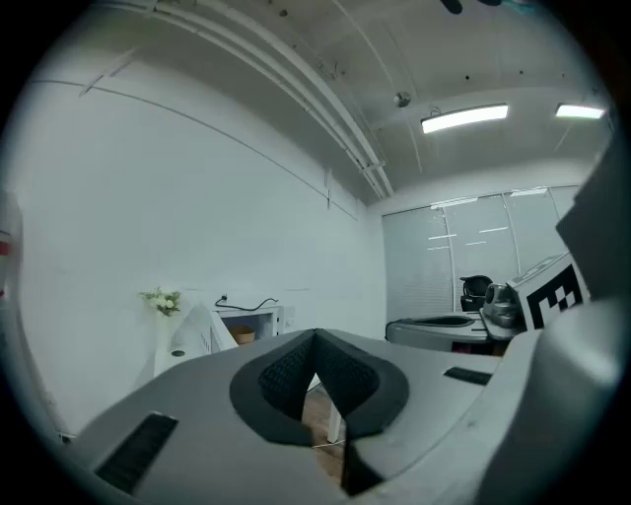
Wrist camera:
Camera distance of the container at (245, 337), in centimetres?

69.5

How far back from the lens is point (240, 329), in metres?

0.811

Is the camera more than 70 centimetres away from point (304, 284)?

yes

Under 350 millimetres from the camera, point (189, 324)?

no

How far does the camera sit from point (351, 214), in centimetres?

238.6

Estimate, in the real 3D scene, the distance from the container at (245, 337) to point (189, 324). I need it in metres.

0.339

